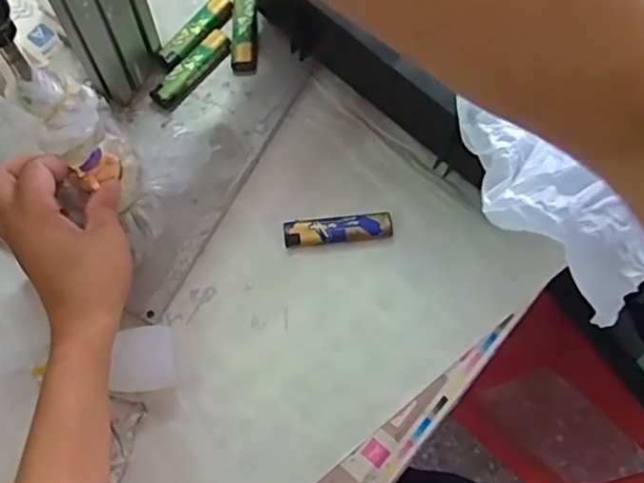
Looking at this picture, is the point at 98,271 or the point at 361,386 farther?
the point at 361,386

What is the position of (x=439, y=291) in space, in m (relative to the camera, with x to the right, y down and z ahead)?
(0.085, 0.038, 0.465)

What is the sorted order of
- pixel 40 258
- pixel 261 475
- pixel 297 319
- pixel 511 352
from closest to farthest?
pixel 40 258 < pixel 261 475 < pixel 297 319 < pixel 511 352

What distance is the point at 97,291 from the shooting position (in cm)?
36.9

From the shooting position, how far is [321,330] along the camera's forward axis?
45.0cm

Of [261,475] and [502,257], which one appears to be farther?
[502,257]

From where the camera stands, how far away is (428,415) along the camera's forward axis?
43.5 cm

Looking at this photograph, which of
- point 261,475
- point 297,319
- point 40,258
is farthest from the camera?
point 297,319

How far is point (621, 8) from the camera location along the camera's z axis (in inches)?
9.01

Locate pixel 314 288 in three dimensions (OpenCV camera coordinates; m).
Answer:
(-0.006, 0.035, 0.461)

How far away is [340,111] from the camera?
1.697 feet

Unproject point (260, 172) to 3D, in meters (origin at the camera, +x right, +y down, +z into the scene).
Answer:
(-0.049, -0.054, 0.495)

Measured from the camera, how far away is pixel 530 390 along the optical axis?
3.633 ft

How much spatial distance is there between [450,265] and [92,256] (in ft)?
0.842

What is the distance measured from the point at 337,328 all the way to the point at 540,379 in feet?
2.504

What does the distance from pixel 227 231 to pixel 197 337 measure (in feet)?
0.281

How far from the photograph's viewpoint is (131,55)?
48.7 cm

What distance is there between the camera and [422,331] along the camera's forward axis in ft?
1.485

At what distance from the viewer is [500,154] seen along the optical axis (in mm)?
376

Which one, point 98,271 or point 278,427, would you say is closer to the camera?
point 98,271

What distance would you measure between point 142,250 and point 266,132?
0.138 m

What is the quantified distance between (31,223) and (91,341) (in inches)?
3.38

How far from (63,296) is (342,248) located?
8.11 inches
